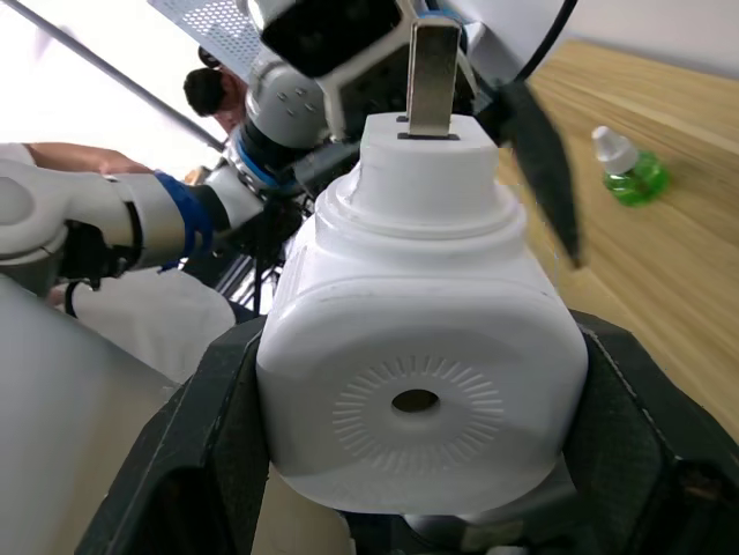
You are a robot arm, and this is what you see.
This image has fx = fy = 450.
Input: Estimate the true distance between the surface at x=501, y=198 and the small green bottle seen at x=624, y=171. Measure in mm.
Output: Approximately 362 mm.
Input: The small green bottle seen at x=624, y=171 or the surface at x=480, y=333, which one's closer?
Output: The surface at x=480, y=333.
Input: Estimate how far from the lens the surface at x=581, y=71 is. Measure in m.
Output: Approximately 0.550 m.
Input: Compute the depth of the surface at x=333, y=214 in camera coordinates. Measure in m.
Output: Approximately 0.079 m.
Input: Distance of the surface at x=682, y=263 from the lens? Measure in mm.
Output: Approximately 325 mm.
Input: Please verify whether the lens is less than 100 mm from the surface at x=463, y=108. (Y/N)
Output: N.
